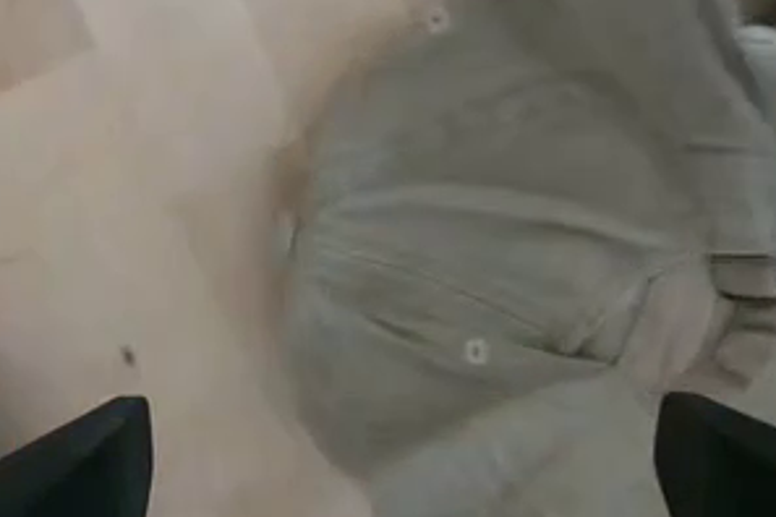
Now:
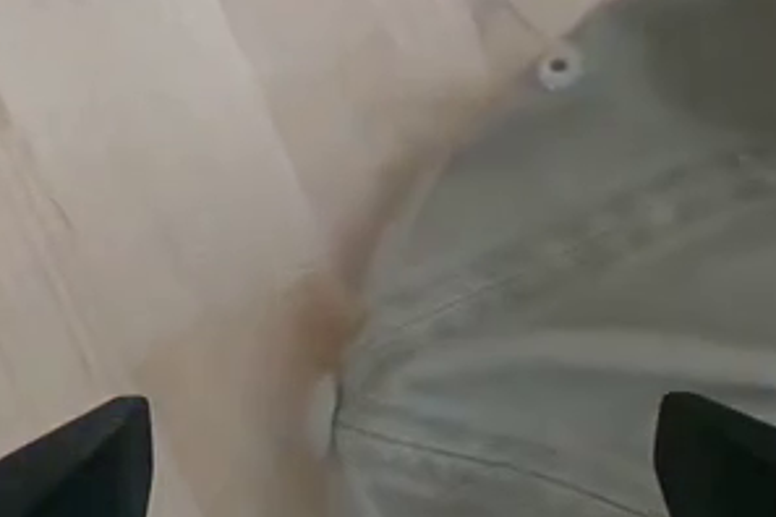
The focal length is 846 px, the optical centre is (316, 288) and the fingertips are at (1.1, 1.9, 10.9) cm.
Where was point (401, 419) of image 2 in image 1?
[336, 237]
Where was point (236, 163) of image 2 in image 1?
[237, 71]
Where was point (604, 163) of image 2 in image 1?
[469, 75]
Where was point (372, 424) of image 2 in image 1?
[318, 239]
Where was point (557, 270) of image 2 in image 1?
[436, 145]
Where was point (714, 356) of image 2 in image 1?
[531, 202]
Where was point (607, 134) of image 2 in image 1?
[471, 56]
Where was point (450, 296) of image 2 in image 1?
[368, 160]
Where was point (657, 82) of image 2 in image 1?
[499, 31]
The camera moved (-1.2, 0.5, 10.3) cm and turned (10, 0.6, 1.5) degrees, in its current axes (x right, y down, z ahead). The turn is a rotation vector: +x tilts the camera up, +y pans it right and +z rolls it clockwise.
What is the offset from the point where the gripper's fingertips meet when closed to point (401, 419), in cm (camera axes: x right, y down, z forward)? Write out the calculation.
Same point in image 1: (336, 237)
Lens distortion: small
Corrected for the turn = (336, 237) rotated by (-10, -0.6, -1.5) degrees = (328, 385)
Disparity in x = 328 - 401 = -73 px
Pixels from centre = 328 - 316 = 12 px
Depth = (focal length * move right - pixels from centre * move ahead) / disparity = (846 * (-1.2) - 12 * 10.3) / (-73) = (-1015.2 - 123.6) / (-73) = -1138.8 / (-73) = 15.6 cm
Right of the camera = (x - centre x) * depth / focal length = (401 - 316) * 15.6 / 846 = 1.6 cm
Down from the camera = (y - centre y) * depth / focal length = (419 - 288) * 15.6 / 846 = 2.4 cm
Offset = (right, down, depth) - fingertips = (1.6, 2.4, 15.6) - (1.1, 1.9, 10.9) = (0.5, 0.5, 4.7) cm
Between the fingers? no
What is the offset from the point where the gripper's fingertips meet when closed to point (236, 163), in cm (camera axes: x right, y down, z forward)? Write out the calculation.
Same point in image 1: (237, 71)
Lens distortion: small
Corrected for the turn = (237, 71) rotated by (-10, -0.6, -1.5) degrees = (227, 225)
Disparity in y = 225 - 163 = 62 px
Pixels from centre = 225 - 288 = -63 px
Depth = (focal length * move down - pixels from centre * move ahead) / disparity = (846 * 0.5 - (-63) * 10.3) / 62 = (423 - (-648.9)) / 62 = 1071.9 / 62 = 17.3 cm
Right of the camera = (x - centre x) * depth / focal length = (236 - 316) * 17.3 / 846 = -1.6 cm
Down from the camera = (y - centre y) * depth / focal length = (163 - 288) * 17.3 / 846 = -2.6 cm
Offset = (right, down, depth) - fingertips = (-1.6, -2.6, 17.3) - (1.1, 1.9, 10.9) = (-2.7, -4.5, 6.4) cm
Between the fingers? no
